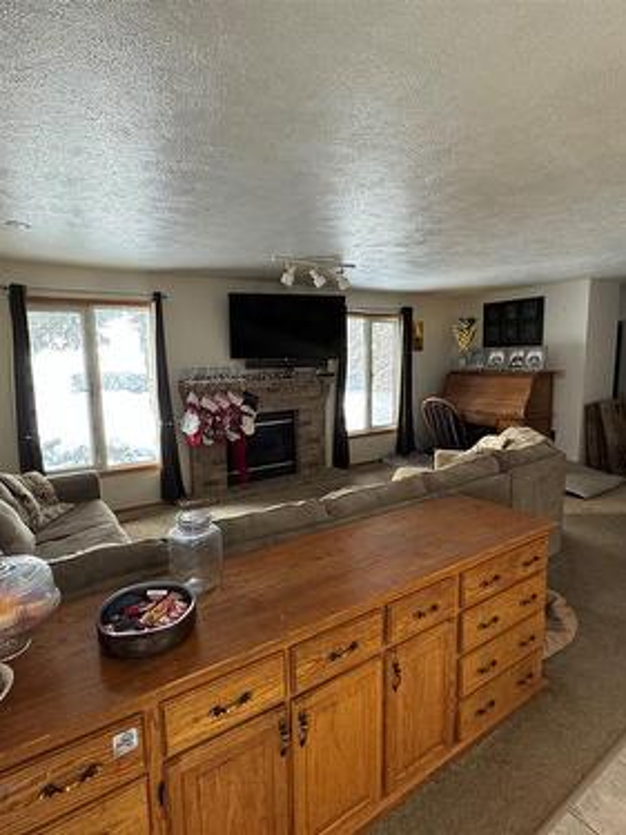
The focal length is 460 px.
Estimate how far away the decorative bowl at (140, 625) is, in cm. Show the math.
Edges: (97, 618), (196, 618)
True span ~ 24.5 cm
Span in pixels = 196 - 97 = 99 px
Distance from the camera = focal length * true span / span in pixels = 460 * 24.5 / 99 = 113.8 cm
